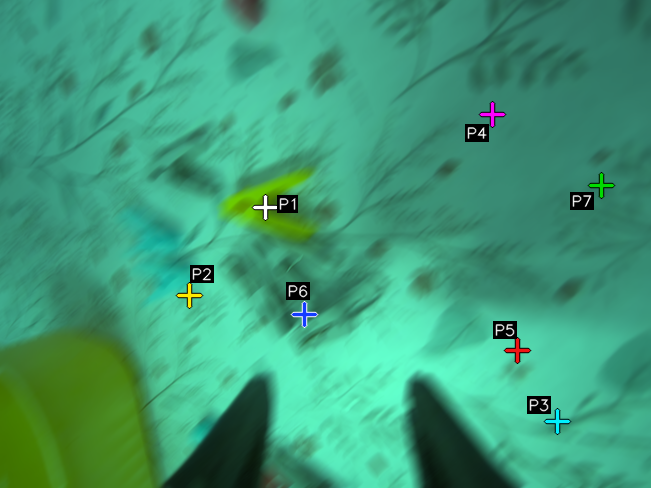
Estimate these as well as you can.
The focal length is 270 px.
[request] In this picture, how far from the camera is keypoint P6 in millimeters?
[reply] 159 mm
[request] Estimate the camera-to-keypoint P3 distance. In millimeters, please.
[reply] 108 mm
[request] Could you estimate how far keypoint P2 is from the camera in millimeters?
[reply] 204 mm
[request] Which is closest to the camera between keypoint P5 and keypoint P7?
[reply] Keypoint P7
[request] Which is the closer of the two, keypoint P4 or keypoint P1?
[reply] Keypoint P4
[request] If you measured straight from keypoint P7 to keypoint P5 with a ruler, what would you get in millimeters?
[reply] 65 mm
